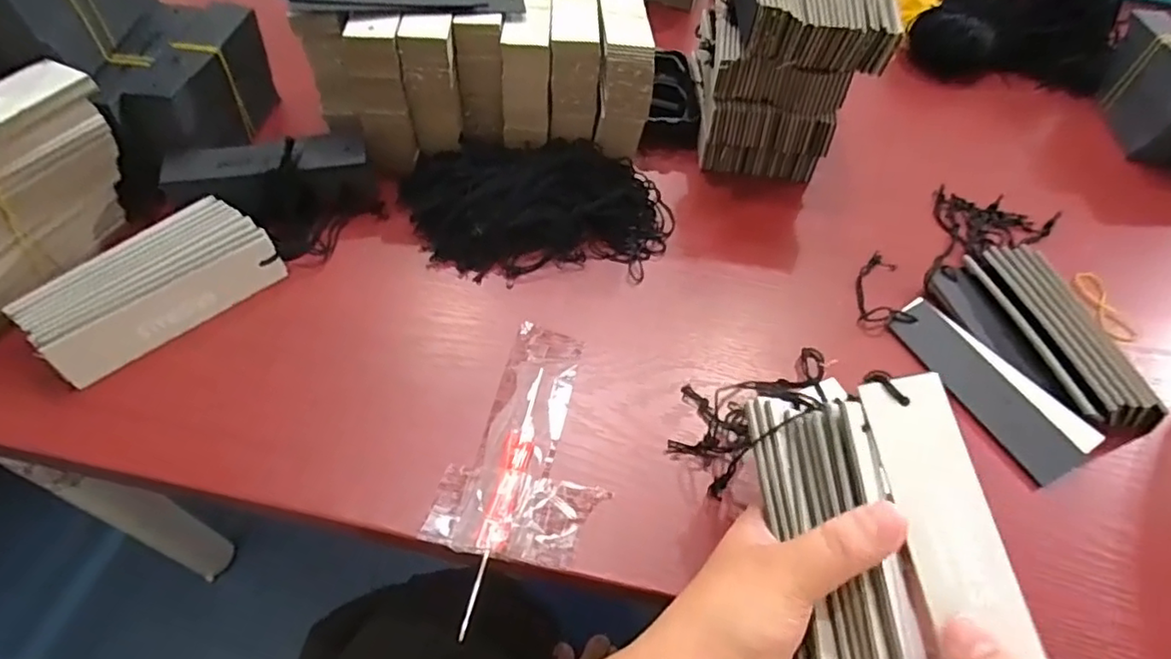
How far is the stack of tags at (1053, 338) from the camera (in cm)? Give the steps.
Endpoints: (994, 246), (1141, 432)
Actual span ≈ 15.2 cm
Span in the image = √((1141 − 994)² + (432 − 246)²) = 237 px
Focal length ≈ 600 px
Distance from the camera = focal length × actual span ÷ span in the image = 600 × 15.2 ÷ 237 = 38.5 cm
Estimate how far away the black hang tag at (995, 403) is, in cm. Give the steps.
Endpoints: (891, 322), (1079, 467)
Actual span ≈ 14.4 cm
Span in the image = √((1079 − 891)² + (467 − 322)²) = 237 px
Distance from the camera = focal length × actual span ÷ span in the image = 600 × 14.4 ÷ 237 = 36.5 cm
